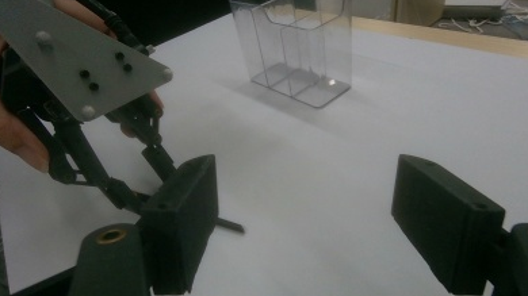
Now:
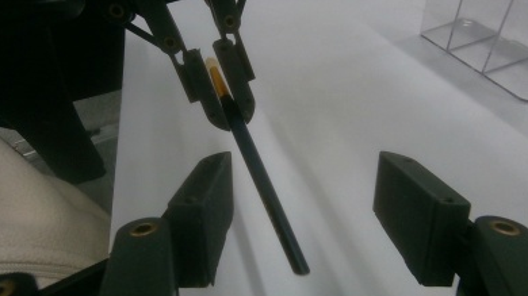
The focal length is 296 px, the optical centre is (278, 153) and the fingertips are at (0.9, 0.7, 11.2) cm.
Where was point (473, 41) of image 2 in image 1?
[283, 77]
